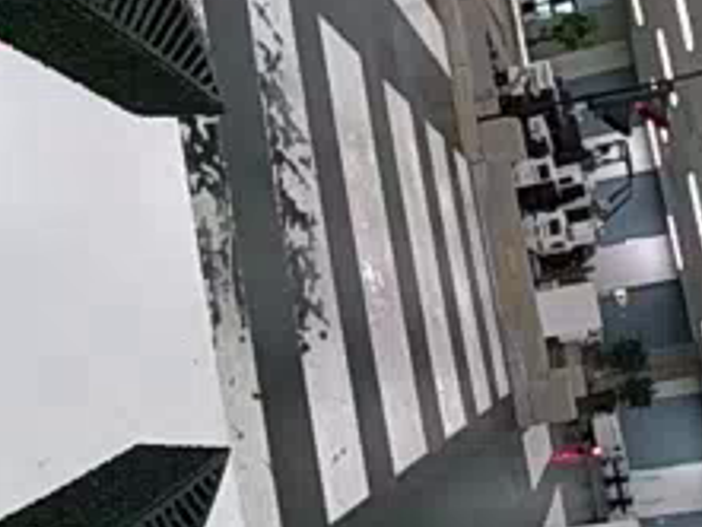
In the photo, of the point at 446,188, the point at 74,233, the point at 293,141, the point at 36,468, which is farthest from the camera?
the point at 446,188

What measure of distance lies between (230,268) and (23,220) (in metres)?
1.716

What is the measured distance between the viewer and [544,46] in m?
13.139

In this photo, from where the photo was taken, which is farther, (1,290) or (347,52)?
(347,52)

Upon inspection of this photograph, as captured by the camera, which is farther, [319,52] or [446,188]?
[446,188]

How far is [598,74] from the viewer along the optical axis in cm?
1277.6

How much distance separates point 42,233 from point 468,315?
16.089 ft

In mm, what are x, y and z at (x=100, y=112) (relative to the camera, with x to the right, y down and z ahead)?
(-205, -126, 621)

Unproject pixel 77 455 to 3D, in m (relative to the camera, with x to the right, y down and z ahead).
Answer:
(-0.187, 0.135, 0.516)

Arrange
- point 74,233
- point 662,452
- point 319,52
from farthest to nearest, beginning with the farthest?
point 662,452, point 319,52, point 74,233

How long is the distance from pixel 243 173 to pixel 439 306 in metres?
2.343

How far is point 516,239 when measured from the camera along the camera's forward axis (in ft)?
24.789

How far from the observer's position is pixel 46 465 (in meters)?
0.490

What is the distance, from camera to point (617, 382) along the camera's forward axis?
13.111 metres

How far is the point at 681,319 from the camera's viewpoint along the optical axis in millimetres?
12542

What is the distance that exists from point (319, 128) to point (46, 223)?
2.708 meters

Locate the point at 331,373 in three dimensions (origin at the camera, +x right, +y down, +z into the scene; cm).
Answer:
(-6.3, 43.4, 276.9)

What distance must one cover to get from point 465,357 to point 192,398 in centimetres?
437.4

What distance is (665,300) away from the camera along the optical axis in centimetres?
1262.1

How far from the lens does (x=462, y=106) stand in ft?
21.633

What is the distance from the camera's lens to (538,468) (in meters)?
6.941

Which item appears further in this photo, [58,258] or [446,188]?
[446,188]

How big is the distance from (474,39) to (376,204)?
16.133ft
